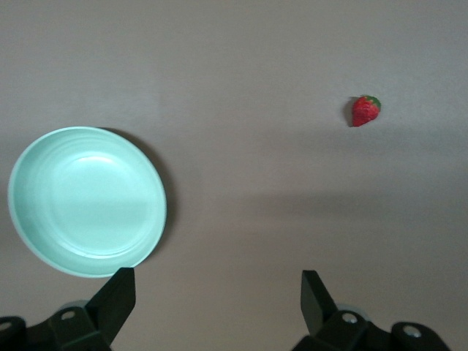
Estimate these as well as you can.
1. Sideways adjustment for the mint-green plate seen at column 86, row 197 in cm? Number only. Count right as positive.
-19.1
2. What do the fingertips have to move, sideways, up/down and forward/back, to reach the red strawberry seen at column 366, row 107 in cm? Number only. Count right and down and forward as positive.
(+16.3, -13.0, +18.0)
3. The mint-green plate seen at column 86, row 197: still ahead of the fingertips after they advance 9 cm in the direction they face?
yes
4. I'm the arm. In my wrist camera, how far is the mint-green plate seen at column 86, row 197 above or below where I'm pointing in cm? Number only. Count down as positive.
-1.9
